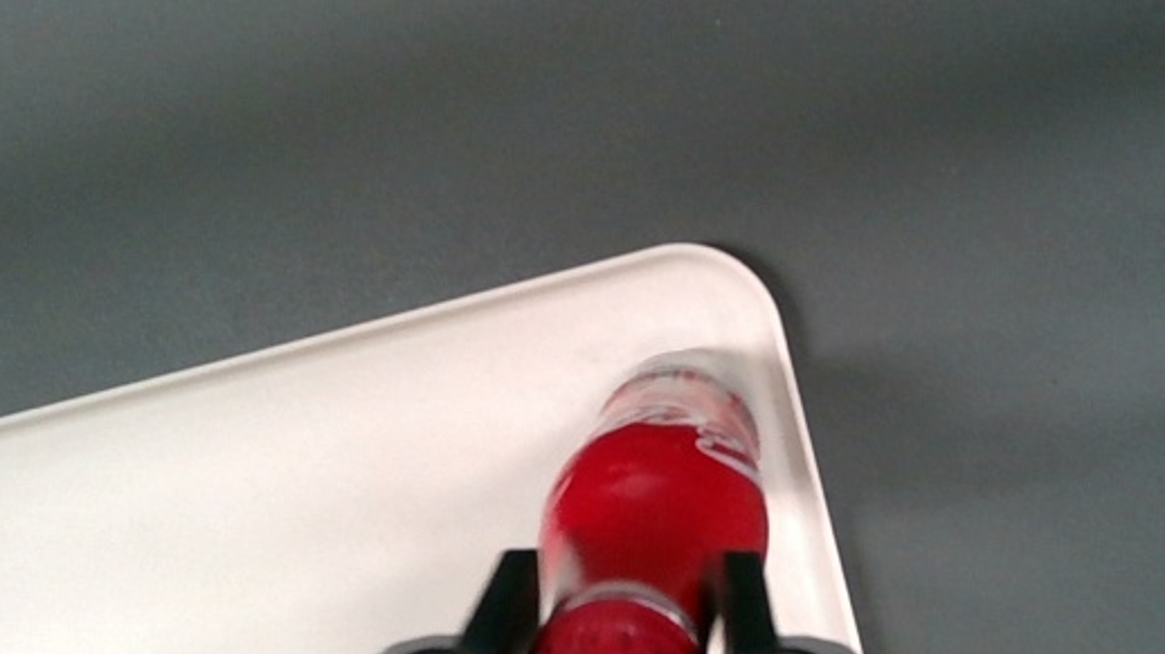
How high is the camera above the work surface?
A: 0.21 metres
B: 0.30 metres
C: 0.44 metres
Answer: B: 0.30 metres
